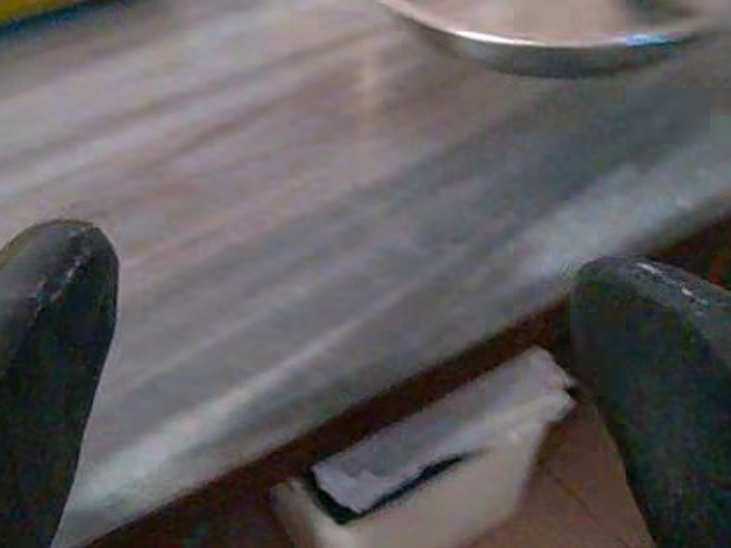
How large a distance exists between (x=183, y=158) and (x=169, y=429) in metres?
0.13

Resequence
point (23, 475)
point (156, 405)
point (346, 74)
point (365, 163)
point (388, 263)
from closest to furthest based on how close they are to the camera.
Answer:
point (23, 475) → point (156, 405) → point (388, 263) → point (365, 163) → point (346, 74)

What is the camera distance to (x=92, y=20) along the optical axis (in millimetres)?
409

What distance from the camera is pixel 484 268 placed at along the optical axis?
0.21 metres

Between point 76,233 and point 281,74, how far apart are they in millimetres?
262

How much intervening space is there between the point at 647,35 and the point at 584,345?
0.16m

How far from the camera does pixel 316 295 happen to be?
0.21m

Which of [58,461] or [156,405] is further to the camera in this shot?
[156,405]

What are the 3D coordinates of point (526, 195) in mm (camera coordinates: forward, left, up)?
(243, -53, 27)

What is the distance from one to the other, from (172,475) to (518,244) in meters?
0.12

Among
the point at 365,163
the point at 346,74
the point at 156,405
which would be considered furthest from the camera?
the point at 346,74

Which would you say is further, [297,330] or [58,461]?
[297,330]

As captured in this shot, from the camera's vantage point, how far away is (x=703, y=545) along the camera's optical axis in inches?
3.02

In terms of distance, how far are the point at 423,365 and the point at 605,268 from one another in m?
0.10

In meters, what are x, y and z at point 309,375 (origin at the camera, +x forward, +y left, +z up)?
(0.184, 0.015, -0.026)

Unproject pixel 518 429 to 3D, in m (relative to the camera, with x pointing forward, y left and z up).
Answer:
(0.756, -0.153, -0.157)

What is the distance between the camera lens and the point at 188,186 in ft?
0.84

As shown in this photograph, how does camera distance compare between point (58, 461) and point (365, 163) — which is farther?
point (365, 163)

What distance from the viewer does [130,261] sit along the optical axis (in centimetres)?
22.1

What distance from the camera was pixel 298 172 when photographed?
10.23 inches

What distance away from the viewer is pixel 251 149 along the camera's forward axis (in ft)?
0.90

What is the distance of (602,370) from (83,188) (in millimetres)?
215

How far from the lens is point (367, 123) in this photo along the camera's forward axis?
28.8 cm
